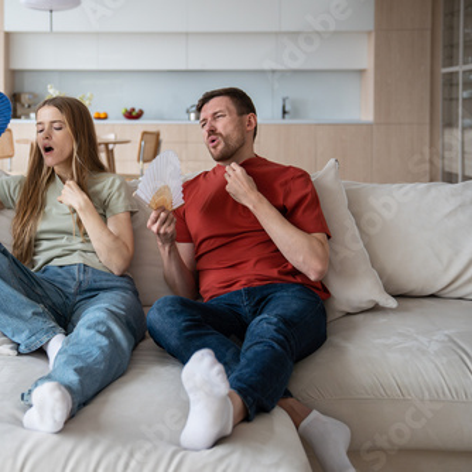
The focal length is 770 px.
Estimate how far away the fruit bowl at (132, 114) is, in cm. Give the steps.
Opposite edges: (121, 113), (143, 113)
Actual size: about 23.5 cm
Size in pixels = 143 - 121 = 22 px
Depth = focal length * actual size / size in pixels = 770 * 23.5 / 22 = 822.5 cm
